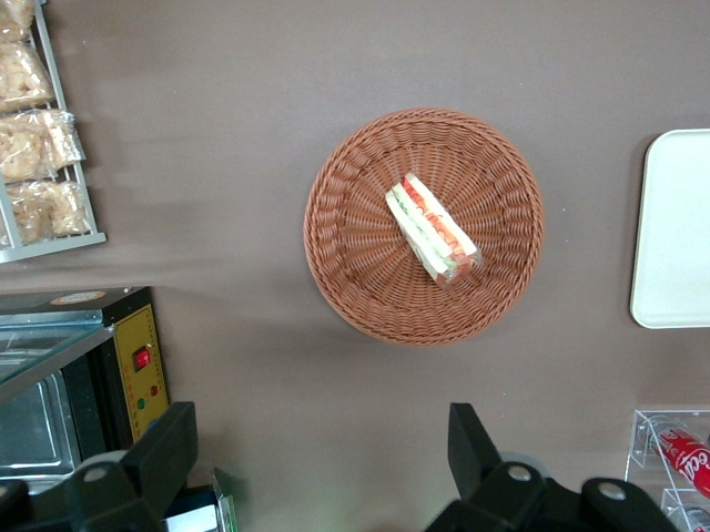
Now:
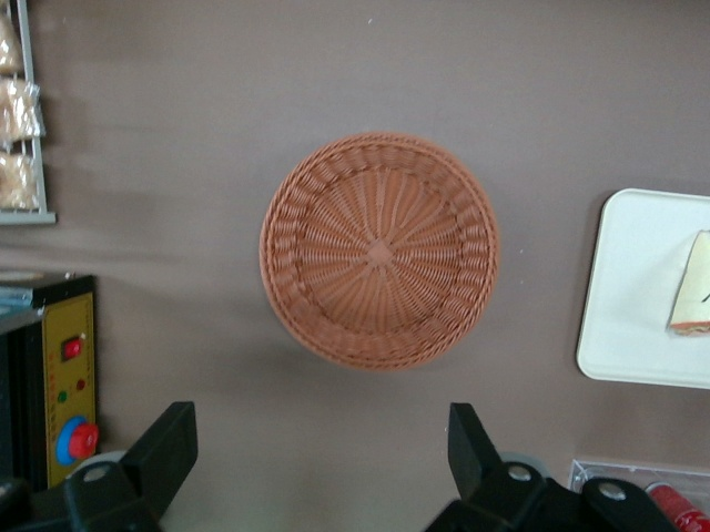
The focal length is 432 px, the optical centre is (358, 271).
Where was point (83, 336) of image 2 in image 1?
[149, 345]
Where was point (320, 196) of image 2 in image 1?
[355, 181]
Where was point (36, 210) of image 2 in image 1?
[87, 232]
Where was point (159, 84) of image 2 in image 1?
[183, 92]
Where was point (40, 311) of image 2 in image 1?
[111, 328]
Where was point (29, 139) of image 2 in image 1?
[70, 164]
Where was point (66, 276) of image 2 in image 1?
[125, 291]
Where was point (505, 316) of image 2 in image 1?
[553, 277]
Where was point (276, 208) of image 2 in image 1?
[316, 200]
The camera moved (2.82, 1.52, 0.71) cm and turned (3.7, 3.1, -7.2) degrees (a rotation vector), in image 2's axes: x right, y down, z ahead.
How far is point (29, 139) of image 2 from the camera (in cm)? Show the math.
Same point in image 1: (70, 164)
Lens distortion: small
Without the rotation = (70, 164) rotated by (-3.7, -3.1, 7.2) degrees = (55, 152)
Parallax in x = 55 - 29 = 26 px
Pixels from centre = 55 - 358 = -303 px
Depth = (focal length * move right - pixels from centre * move ahead) / parallax = (432 * 2.82 - (-303) * 0.71) / 26 = (1218.24 - (-215.13)) / 26 = 1433.37 / 26 = 55.1 cm
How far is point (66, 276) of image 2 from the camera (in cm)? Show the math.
Same point in image 1: (125, 291)
Lens distortion: small
Without the rotation = (125, 291) rotated by (-3.7, -3.1, 7.2) degrees = (91, 288)
Parallax in x = 91 - 66 = 25 px
Pixels from centre = 91 - 358 = -267 px
Depth = (focal length * move right - pixels from centre * move ahead) / parallax = (432 * 2.82 - (-267) * 0.71) / 25 = (1218.24 - (-189.57)) / 25 = 1407.81 / 25 = 56.3 cm
